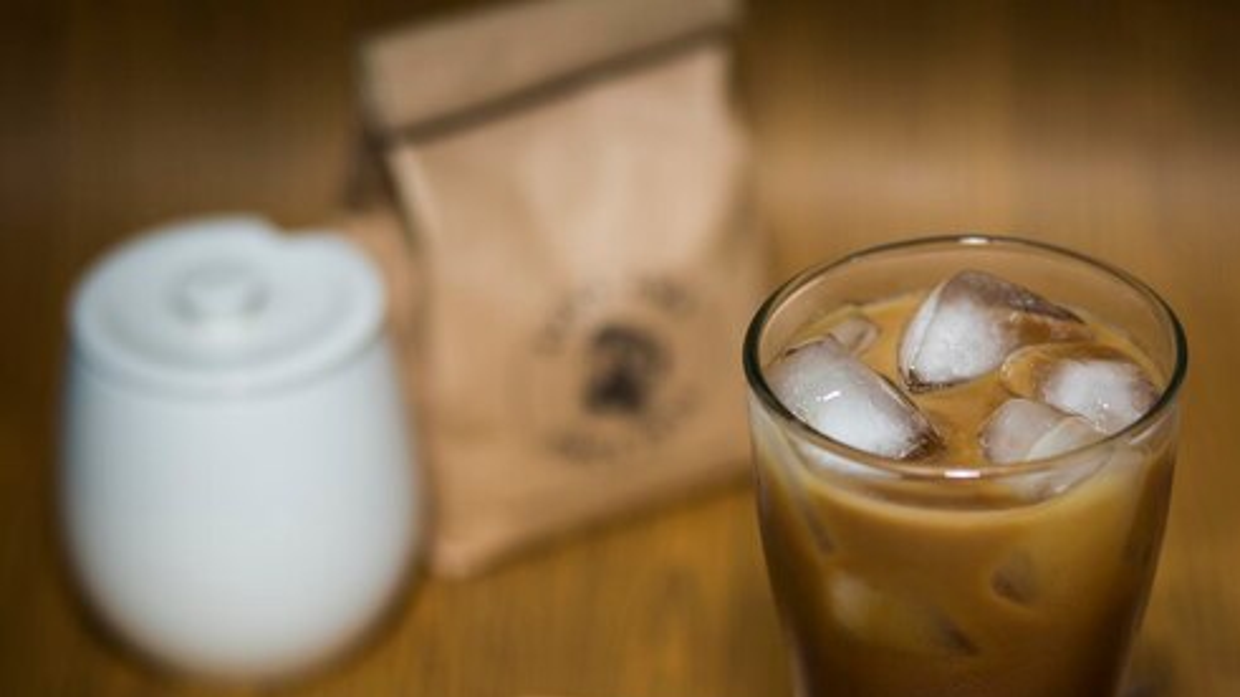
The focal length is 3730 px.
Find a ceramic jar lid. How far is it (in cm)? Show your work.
Position in the image: (226, 309)
Edge pixels: (71, 319), (382, 296)
Size in the image = sqrt((382 - 71)**2 + (319 - 296)**2) = 312 px
Actual size ~ 7.4 cm
Depth = focal length * actual size / size in the image = 3730 * 7.4 / 312 = 88.5 cm
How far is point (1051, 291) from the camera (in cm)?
74.8
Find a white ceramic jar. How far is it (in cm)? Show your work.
Position in the image: (238, 445)
Edge pixels: (213, 223), (258, 678)
Size in the image = sqrt((258 - 213)**2 + (678 - 223)**2) = 457 px
Actual size ~ 10.9 cm
Depth = focal length * actual size / size in the image = 3730 * 10.9 / 457 = 89.0 cm
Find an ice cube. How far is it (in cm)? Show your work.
Position in the image: (978, 329)
Edge pixels: (900, 349), (1074, 314)
Size in the image = sqrt((1074 - 900)**2 + (349 - 314)**2) = 177 px
Actual size ~ 3.4 cm
Depth = focal length * actual size / size in the image = 3730 * 3.4 / 177 = 71.6 cm
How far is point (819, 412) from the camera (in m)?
0.706
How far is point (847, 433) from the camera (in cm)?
70.2
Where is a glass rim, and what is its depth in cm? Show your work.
Position in the image: (960, 473)
Edge pixels: (743, 362), (1183, 362)
Size in the image = 1183 - 743 = 440 px
Actual size ~ 8.3 cm
Depth = focal length * actual size / size in the image = 3730 * 8.3 / 440 = 70.4 cm
